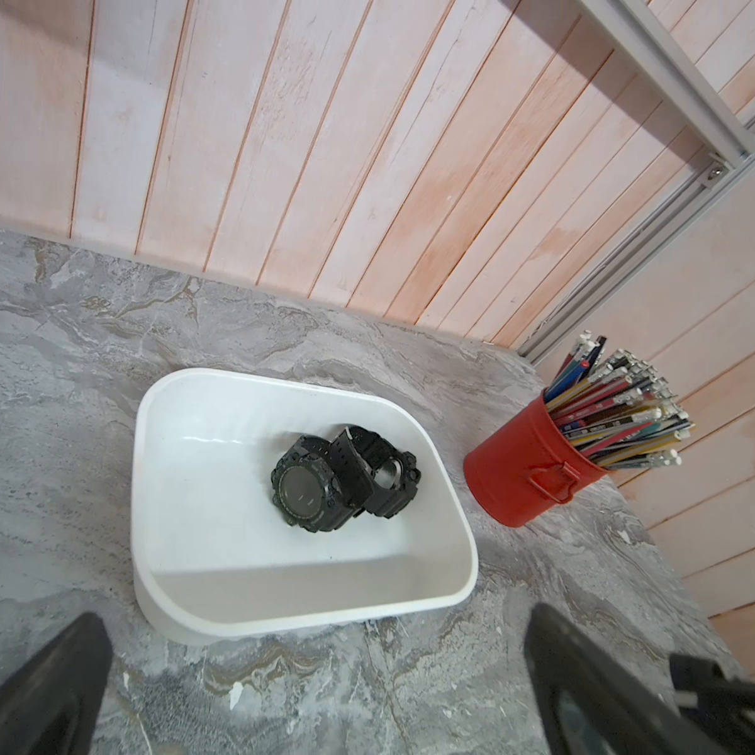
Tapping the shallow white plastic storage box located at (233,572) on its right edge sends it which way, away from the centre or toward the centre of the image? away from the centre
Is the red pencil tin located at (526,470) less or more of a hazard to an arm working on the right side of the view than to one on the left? more
